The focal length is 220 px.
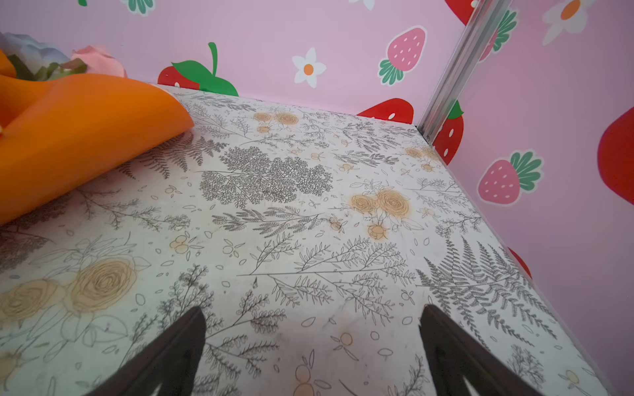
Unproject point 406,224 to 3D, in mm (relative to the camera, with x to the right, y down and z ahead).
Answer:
(107, 34, 255)

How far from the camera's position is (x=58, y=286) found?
15.4 cm

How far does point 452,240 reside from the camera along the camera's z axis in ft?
0.818

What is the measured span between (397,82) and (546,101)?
229 mm

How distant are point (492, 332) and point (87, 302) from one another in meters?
0.305

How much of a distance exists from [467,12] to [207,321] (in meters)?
0.549

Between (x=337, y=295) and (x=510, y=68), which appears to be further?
(x=510, y=68)

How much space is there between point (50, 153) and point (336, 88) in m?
0.410

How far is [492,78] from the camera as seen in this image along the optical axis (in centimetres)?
36.5

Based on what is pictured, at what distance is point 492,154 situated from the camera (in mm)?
353

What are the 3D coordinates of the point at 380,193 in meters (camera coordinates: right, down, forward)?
(0.086, 0.002, 0.285)

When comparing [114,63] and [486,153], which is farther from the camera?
[486,153]

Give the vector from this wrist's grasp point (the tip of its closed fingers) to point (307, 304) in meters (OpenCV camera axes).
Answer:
(-0.003, 0.032, 0.080)

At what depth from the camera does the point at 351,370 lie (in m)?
0.149

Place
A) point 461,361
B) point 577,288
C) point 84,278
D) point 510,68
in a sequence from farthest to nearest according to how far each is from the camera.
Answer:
point 510,68 → point 577,288 → point 84,278 → point 461,361

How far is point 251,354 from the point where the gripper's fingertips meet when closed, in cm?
8.1

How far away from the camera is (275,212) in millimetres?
234

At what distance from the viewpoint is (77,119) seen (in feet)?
0.543

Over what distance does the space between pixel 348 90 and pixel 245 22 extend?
0.215 m

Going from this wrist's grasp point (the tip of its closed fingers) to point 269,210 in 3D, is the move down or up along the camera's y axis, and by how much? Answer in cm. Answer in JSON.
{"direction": "up", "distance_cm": 3.3}

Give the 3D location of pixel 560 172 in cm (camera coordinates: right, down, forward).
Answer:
(29.2, -2.2, 26.2)

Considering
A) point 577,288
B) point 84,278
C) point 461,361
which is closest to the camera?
point 461,361

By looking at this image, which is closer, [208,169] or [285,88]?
[208,169]

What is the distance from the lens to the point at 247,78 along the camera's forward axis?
428 mm

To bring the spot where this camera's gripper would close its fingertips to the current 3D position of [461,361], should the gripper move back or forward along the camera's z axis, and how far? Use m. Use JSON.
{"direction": "back", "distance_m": 0.024}

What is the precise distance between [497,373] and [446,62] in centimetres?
50.4

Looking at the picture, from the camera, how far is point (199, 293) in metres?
0.167
